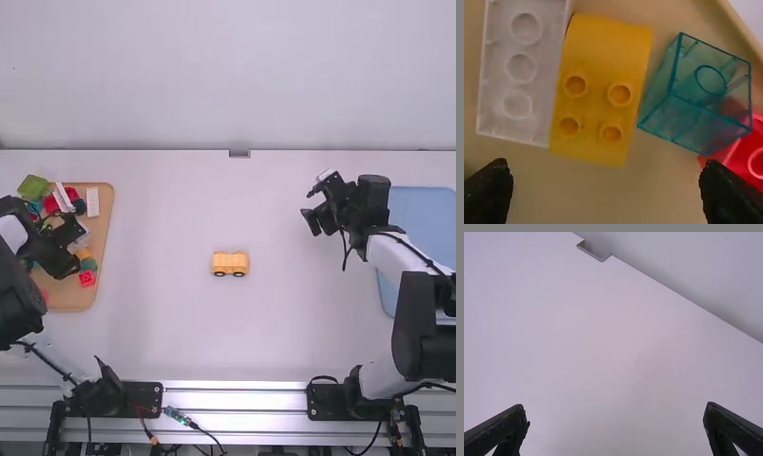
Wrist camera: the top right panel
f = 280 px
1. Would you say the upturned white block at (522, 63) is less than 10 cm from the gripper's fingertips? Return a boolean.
true
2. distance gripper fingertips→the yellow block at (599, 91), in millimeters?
Around 29 mm, I'd say.
